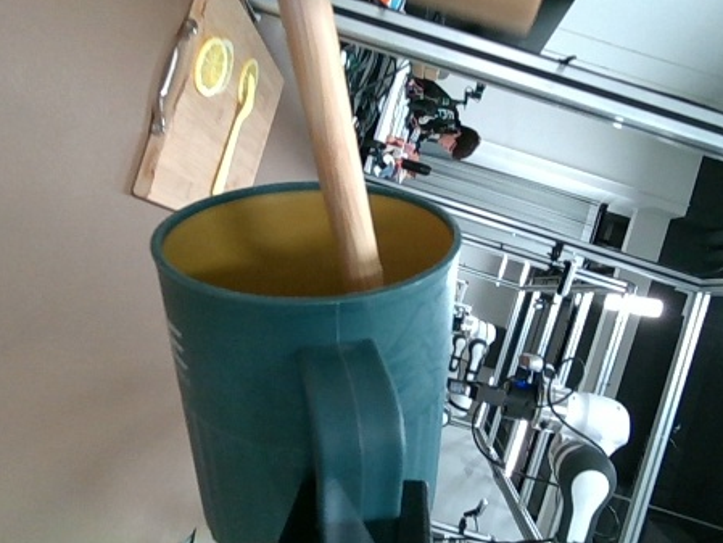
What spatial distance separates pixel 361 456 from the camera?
12.4 centimetres

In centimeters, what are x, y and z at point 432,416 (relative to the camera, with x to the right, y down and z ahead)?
(1.9, 3.8, 16.2)

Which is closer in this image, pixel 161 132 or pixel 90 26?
pixel 90 26

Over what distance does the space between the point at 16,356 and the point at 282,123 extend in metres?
0.645

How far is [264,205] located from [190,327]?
0.056 m

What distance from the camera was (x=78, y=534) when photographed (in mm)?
740

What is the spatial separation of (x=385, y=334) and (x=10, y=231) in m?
0.414

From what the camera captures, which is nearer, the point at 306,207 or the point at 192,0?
the point at 306,207

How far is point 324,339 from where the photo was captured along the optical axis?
0.446ft

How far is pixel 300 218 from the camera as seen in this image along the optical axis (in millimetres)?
195

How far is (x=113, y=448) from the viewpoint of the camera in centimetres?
77.3

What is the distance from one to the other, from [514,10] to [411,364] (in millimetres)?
81

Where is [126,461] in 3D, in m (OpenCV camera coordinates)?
(-0.306, 0.249, 0.830)

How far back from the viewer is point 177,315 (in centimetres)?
14.8

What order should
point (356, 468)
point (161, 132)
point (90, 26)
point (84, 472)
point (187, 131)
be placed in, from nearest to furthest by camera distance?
point (356, 468), point (90, 26), point (161, 132), point (187, 131), point (84, 472)

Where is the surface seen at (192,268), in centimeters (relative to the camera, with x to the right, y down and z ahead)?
(-4.6, -0.1, 17.4)

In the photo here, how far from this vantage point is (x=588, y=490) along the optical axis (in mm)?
1054

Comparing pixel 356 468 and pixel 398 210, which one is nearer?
pixel 356 468

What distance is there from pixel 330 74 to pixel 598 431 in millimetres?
1143

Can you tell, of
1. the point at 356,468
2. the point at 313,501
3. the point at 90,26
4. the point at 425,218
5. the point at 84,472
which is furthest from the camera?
the point at 84,472

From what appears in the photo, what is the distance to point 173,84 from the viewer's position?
2.017ft

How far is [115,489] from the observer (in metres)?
0.819

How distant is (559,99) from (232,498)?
66.8 cm
